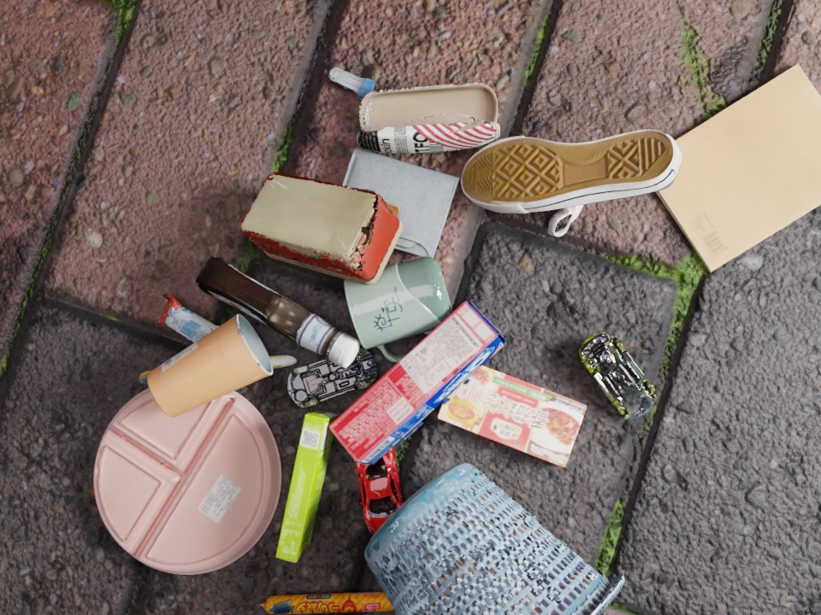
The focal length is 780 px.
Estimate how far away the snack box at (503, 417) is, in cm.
88.5
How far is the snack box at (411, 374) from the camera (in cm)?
85.8
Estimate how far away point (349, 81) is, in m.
0.925
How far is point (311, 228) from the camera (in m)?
0.820
